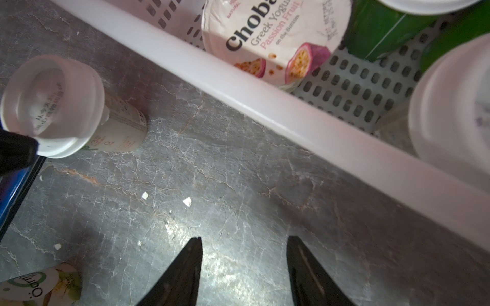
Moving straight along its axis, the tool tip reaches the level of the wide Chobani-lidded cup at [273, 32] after 7.3 cm.
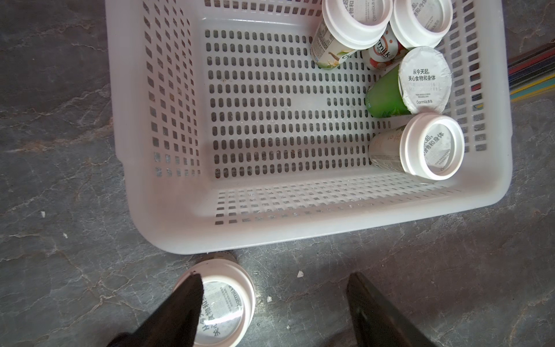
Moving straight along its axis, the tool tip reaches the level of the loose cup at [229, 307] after 4.0 cm.
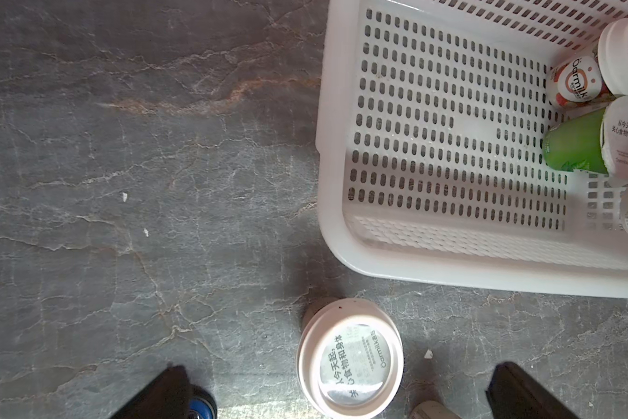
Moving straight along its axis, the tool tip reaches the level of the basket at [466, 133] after 24.9 cm.
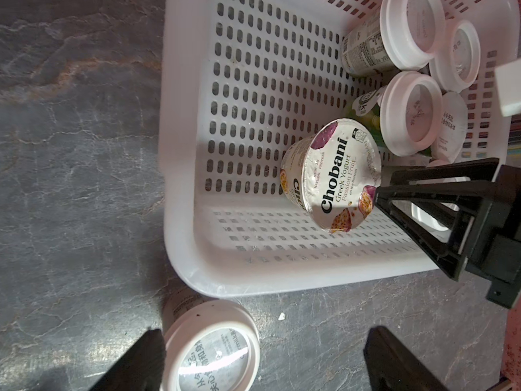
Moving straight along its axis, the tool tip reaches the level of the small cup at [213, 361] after 5.5 cm.
